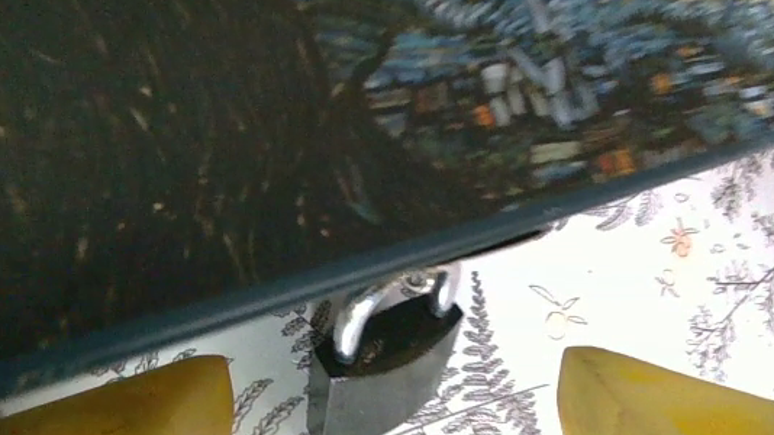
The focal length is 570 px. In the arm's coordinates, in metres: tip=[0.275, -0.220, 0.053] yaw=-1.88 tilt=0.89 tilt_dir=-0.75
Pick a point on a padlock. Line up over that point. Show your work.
Padlock: pixel (377, 376)
Going straight down, the gripper lands at: (363, 378)
Gap right in the image ≈ 0.003 m
Gap up in the image ≈ 0.001 m
Image right, in the arm's axes = (cos(yaw), sin(yaw)) = (cos(-1.88), sin(-1.88)) = (-0.304, -0.953)
Image up, in the arm's axes = (-sin(yaw), cos(yaw)) = (0.953, -0.304)
Move = gap right · image right + gap up · image up = 0.003 · (-0.304, -0.953) + 0.001 · (0.953, -0.304) = (0.000, -0.003) m
Goal = tip + move = (0.275, -0.220) + (0.000, -0.003) = (0.275, -0.223) m
Length of the move = √(0.000² + (-0.003)²) = 0.003 m
Lined up already (within 0.02 m)? 0.003 < 0.02, so yes
